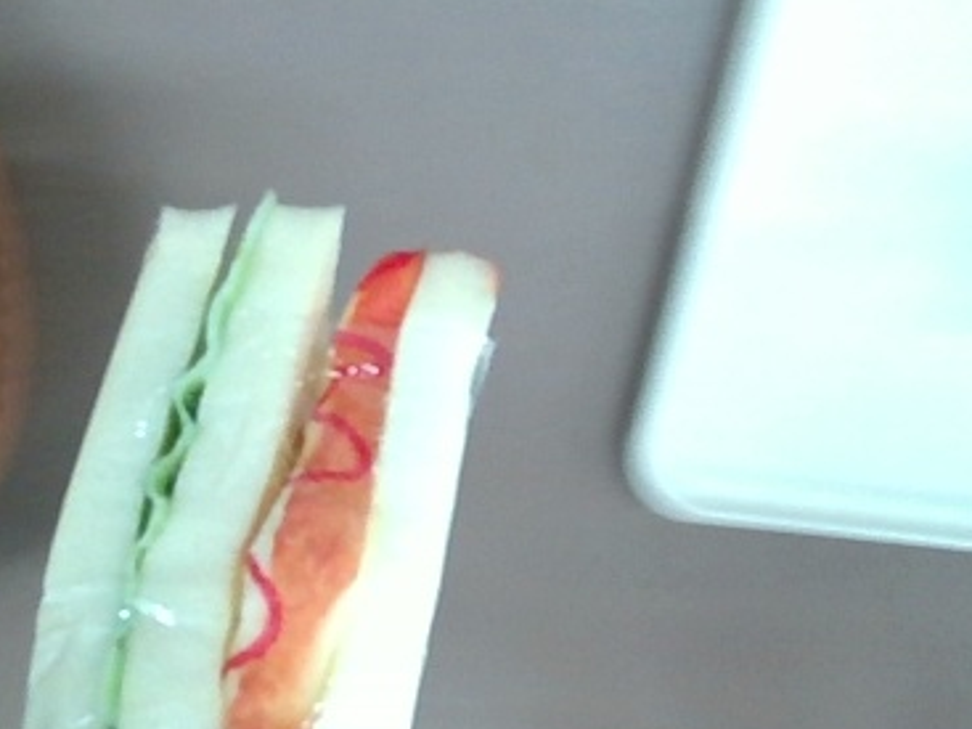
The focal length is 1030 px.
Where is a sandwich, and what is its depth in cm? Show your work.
Pixel: (250, 534)
Edges: (45, 577), (421, 653)
Span in the image = sqrt((421 - 45)^2 + (653 - 577)^2) = 384 px
Actual span ≈ 4.6 cm
Distance = focal length * actual span / span in the image = 1030 * 4.6 / 384 = 12.3 cm
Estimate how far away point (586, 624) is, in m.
0.445
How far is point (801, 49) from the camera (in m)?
0.355
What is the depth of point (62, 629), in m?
0.120
